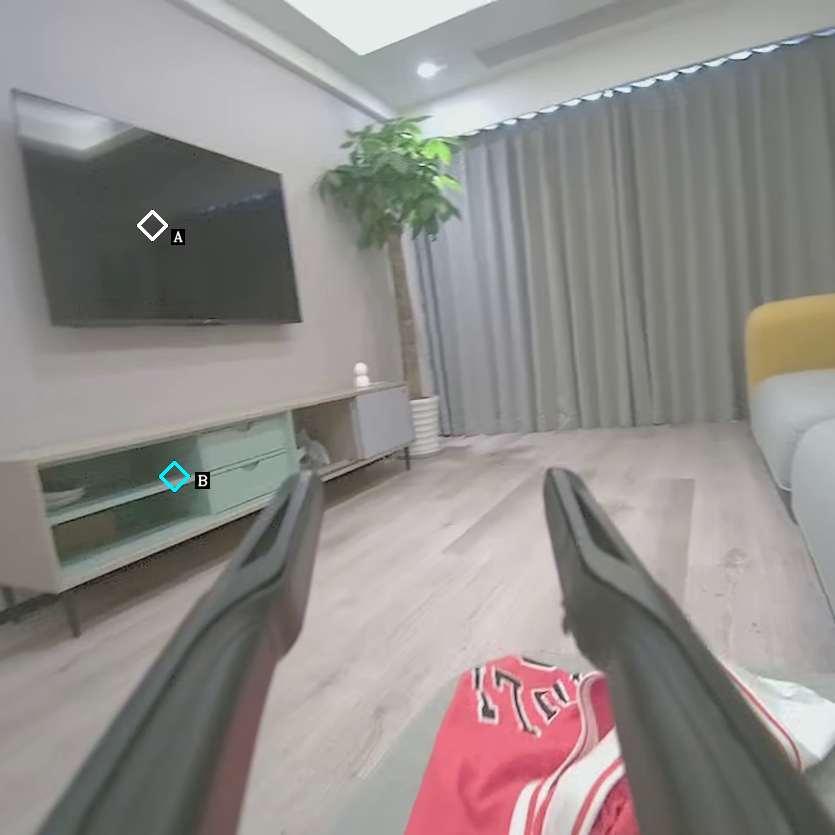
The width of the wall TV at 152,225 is 0.7 meters.
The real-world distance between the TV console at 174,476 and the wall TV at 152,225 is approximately 0.9 meters.
